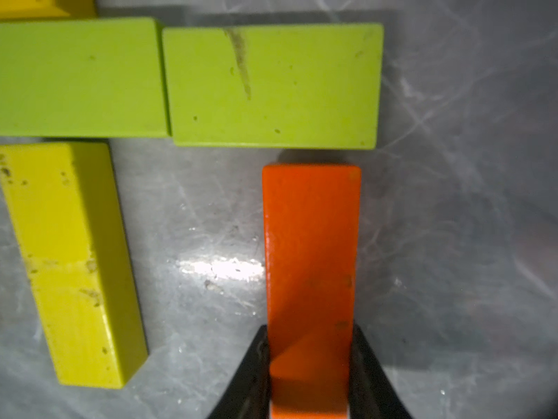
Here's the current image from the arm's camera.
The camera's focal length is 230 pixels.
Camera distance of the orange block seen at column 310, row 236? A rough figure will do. That's 7 centimeters.
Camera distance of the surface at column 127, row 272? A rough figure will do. That's 10 centimeters.
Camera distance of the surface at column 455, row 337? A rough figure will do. That's 9 centimeters.
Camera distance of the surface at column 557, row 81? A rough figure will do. That's 6 centimeters.
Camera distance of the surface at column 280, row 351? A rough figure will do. That's 8 centimeters.
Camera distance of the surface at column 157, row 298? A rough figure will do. That's 11 centimeters.
